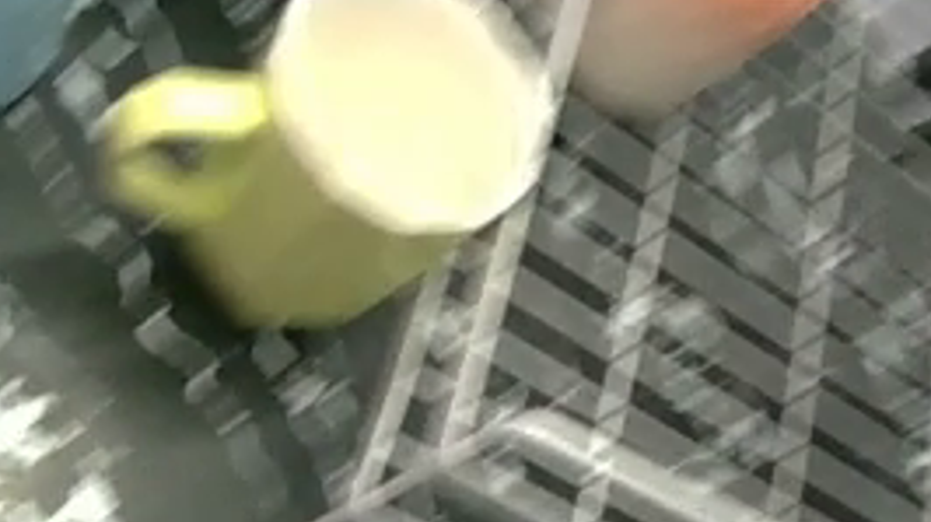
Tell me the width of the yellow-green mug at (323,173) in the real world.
7.5 cm
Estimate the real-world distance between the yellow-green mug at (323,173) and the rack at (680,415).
24.1 cm
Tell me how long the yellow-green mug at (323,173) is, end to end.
12.5 cm
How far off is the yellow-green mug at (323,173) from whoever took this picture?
36.3 cm
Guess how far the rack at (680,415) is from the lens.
56.8 cm
